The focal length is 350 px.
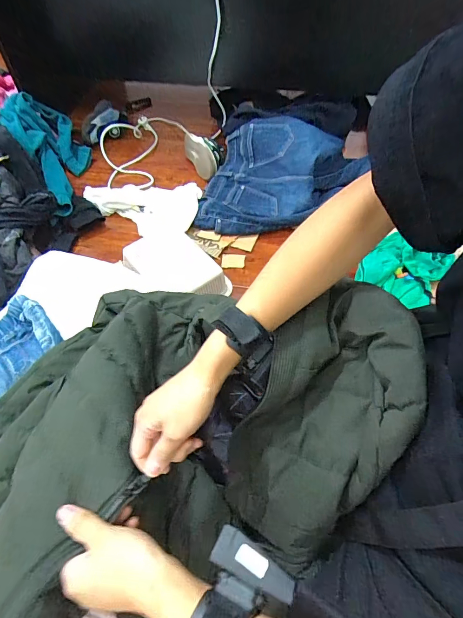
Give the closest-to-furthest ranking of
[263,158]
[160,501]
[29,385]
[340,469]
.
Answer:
1. [340,469]
2. [160,501]
3. [29,385]
4. [263,158]

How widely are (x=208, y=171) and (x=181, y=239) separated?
0.351 meters

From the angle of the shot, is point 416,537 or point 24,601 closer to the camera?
point 24,601

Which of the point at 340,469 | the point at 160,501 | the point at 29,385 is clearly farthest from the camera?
the point at 29,385

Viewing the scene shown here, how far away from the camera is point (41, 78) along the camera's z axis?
1440mm

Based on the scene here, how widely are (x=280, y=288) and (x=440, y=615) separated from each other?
12.87 inches

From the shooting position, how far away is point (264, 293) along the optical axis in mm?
335

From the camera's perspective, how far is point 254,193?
3.222ft

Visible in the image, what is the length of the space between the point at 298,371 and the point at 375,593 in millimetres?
234

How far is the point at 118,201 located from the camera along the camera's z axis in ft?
3.299

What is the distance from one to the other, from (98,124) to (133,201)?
0.420 meters

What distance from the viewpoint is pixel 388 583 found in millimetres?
345

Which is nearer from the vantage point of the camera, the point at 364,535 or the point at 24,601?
the point at 24,601

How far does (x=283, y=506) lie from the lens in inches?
15.66

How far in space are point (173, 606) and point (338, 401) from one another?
0.231m

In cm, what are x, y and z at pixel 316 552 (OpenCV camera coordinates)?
(9.6, 27.7, 39.3)

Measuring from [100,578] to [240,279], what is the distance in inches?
27.40

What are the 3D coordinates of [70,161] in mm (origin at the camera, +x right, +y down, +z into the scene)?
(-530, -485, 1143)

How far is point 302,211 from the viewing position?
0.937 m

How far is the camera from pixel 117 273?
2.684 feet

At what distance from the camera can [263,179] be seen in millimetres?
996

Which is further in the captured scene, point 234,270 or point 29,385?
point 234,270

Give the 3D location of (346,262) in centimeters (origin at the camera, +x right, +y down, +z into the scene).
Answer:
(11.2, -4.5, 34.6)
